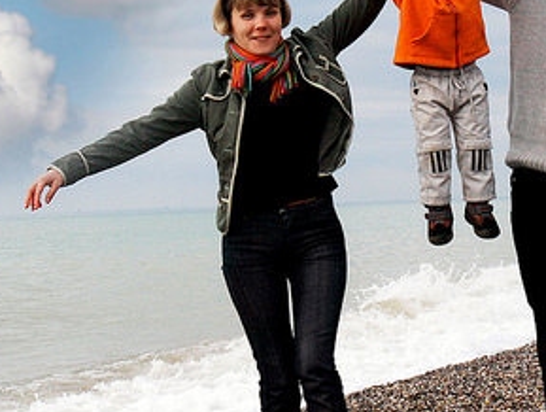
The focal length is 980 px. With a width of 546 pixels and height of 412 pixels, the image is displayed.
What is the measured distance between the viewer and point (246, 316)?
13.9ft

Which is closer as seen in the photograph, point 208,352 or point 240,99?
point 240,99

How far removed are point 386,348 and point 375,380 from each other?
7.88ft

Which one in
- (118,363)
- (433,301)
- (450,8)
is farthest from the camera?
(433,301)

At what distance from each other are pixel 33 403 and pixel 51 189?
7561 mm

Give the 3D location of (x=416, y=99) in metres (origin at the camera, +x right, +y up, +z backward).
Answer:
(0.59, 0.44, -4.00)

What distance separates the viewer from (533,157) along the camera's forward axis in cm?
403

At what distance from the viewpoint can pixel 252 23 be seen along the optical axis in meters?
4.00

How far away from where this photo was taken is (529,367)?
901cm

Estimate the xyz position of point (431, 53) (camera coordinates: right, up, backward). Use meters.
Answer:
(0.64, 0.62, -3.92)

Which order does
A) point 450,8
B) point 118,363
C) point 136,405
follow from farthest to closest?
point 118,363 → point 136,405 → point 450,8

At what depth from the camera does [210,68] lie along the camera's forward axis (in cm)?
426

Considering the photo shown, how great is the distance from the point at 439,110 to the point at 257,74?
77 centimetres

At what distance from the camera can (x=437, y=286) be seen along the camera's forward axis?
20.3 m

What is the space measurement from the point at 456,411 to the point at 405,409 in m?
0.40

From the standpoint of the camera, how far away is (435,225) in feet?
13.1

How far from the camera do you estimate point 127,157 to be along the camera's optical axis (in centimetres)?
443

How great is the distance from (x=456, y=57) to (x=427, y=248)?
28.3 m

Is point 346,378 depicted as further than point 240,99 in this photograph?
Yes

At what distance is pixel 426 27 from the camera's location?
3.86 meters

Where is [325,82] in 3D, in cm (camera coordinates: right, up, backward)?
(22, 52, -403)

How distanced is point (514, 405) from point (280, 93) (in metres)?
4.23
